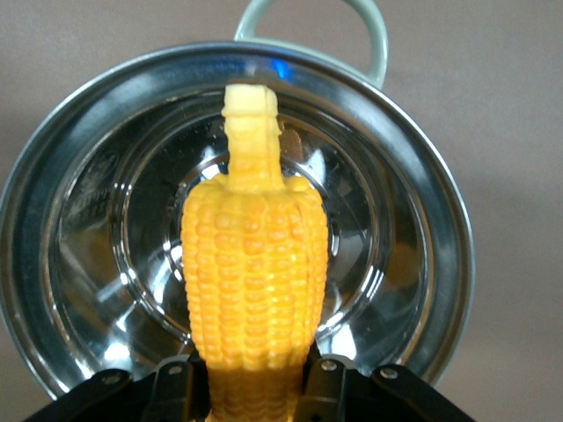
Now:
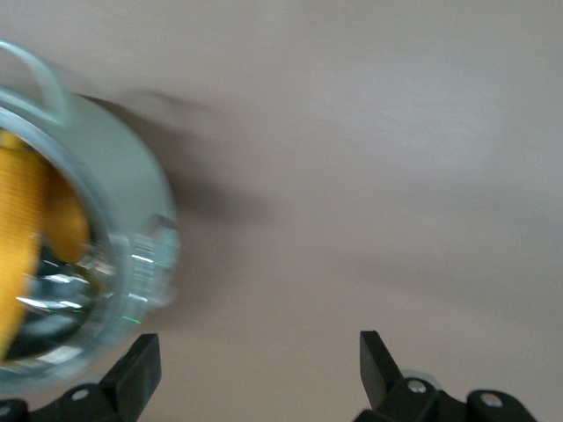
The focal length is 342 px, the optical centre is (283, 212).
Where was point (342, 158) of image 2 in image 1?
out of view
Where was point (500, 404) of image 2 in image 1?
on the gripper
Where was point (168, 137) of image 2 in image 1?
hidden
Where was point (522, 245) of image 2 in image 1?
out of view
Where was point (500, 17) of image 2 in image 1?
out of view
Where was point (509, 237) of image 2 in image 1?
out of view
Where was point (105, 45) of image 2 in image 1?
[310, 14]
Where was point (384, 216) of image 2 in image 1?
out of view
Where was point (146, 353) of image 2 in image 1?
on the gripper
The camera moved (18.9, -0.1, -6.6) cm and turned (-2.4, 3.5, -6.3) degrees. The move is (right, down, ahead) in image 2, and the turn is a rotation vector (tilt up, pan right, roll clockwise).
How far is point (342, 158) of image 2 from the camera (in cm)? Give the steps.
Match in image 1: out of view, so can't triangulate
Depth ~ 35.5 cm
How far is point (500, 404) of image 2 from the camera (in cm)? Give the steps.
Match in image 1: it moves with the camera, so can't triangulate
Depth ~ 9.3 cm
